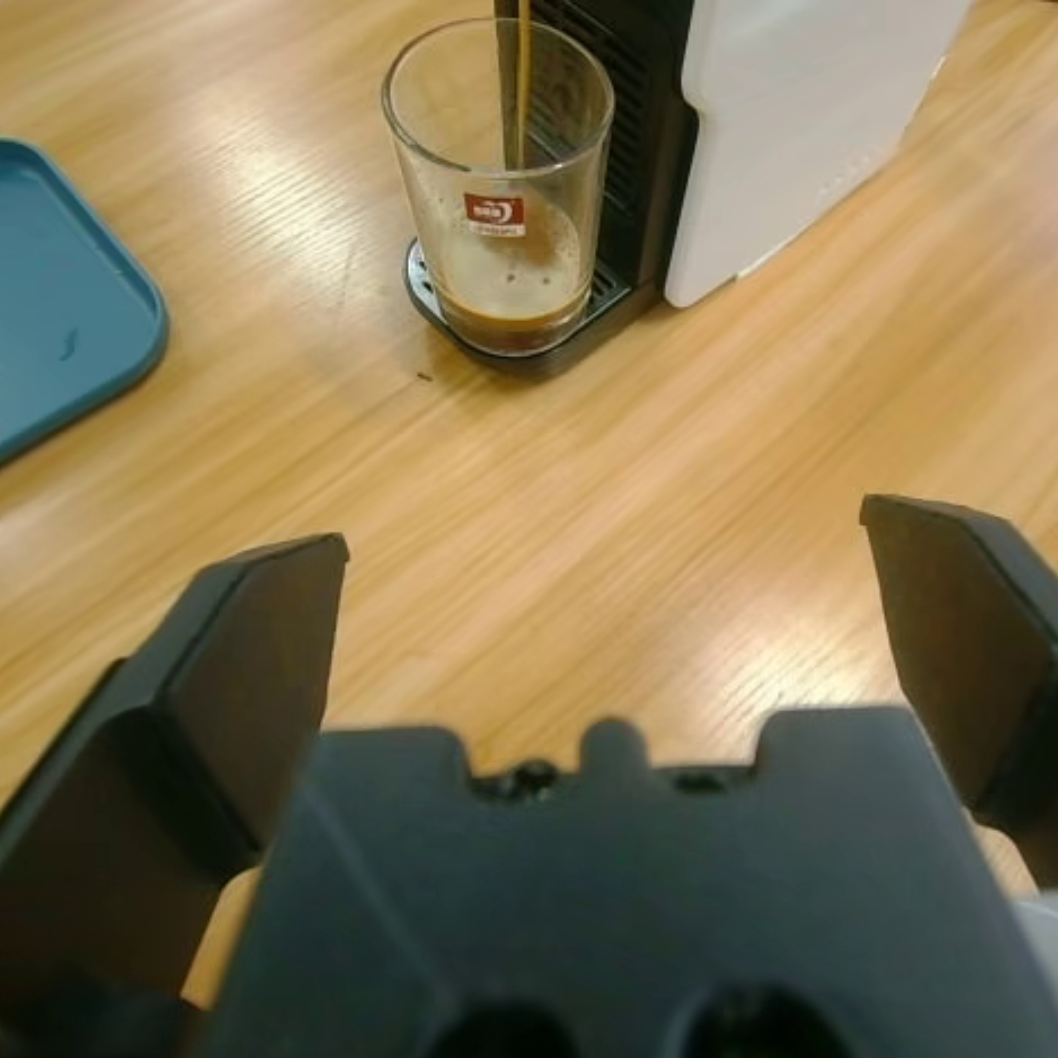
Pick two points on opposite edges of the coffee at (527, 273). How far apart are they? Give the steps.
Physical span ≈ 5.9 cm
Edges: (445, 312), (580, 249)
Span in the image = √((580 - 445)² + (312 - 249)²) = 149 px
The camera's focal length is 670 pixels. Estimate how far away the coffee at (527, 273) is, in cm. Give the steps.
Depth = focal length · physical span / span in the image = 670 · 5.9 / 149 = 26.5 cm
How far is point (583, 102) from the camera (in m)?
0.232
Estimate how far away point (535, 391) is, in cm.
30.2
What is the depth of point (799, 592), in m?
0.279
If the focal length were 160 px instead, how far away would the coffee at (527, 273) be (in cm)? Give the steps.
Depth = focal length · physical span / span in the image = 160 · 5.9 / 149 = 6.3 cm
